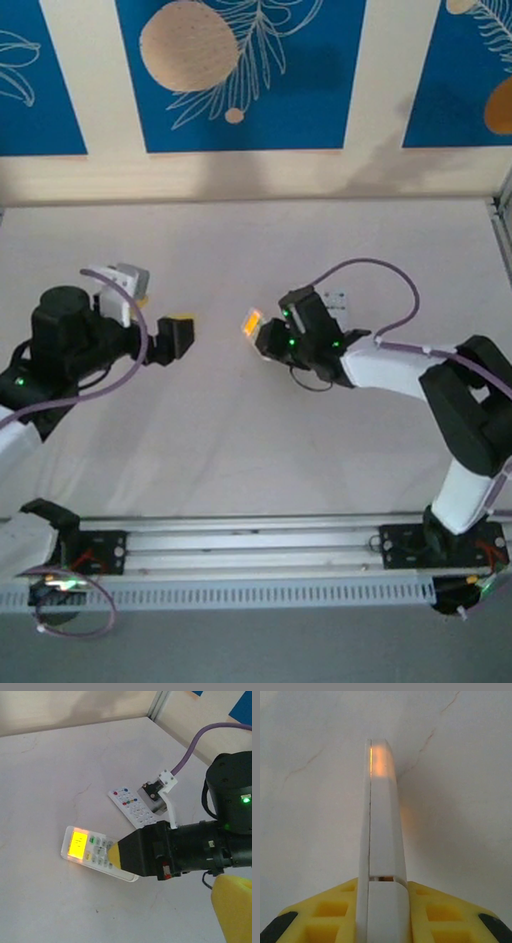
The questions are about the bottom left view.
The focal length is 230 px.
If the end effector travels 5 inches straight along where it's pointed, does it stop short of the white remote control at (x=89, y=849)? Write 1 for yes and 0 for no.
1

